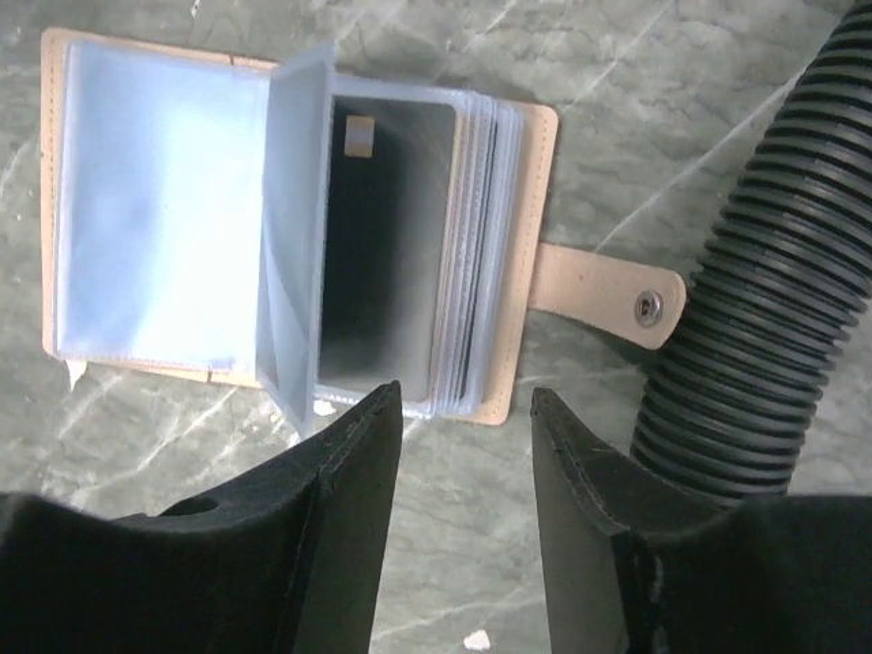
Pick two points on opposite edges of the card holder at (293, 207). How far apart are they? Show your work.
Physical span ≈ 17.9 cm
Edge pixels: (42, 221), (624, 262)
Span in pixels = √((624 - 42)² + (262 - 221)²) = 583 px
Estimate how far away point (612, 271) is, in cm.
17.7
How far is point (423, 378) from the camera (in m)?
0.181
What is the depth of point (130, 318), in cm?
18.7
